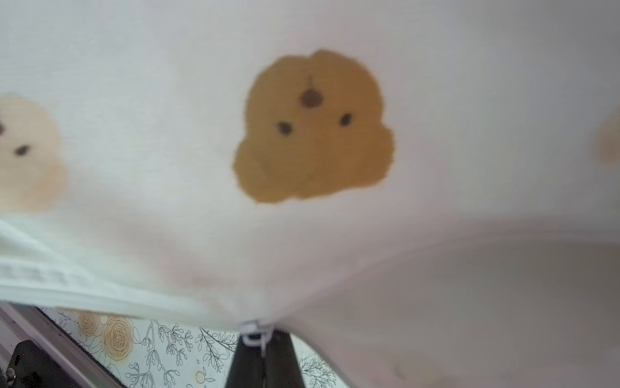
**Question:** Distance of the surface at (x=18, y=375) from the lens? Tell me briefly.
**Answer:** It's roughly 310 mm from the lens.

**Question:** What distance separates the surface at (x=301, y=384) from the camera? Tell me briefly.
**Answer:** 73 mm.

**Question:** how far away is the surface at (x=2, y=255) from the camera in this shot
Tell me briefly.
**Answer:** The depth is 67 mm.

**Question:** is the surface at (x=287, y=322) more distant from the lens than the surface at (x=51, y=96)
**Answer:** Yes

